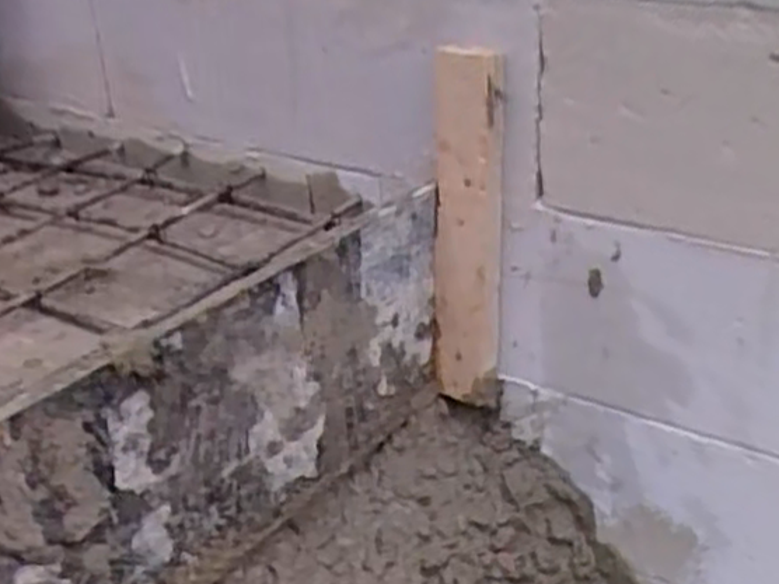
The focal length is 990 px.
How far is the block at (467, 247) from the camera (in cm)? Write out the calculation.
Edges: (467, 48), (467, 403)
Physical size ≈ 36.0 cm
Size in the image = 403 - 48 = 355 px
Distance = focal length · physical size / size in the image = 990 · 36.0 / 355 = 100.4 cm
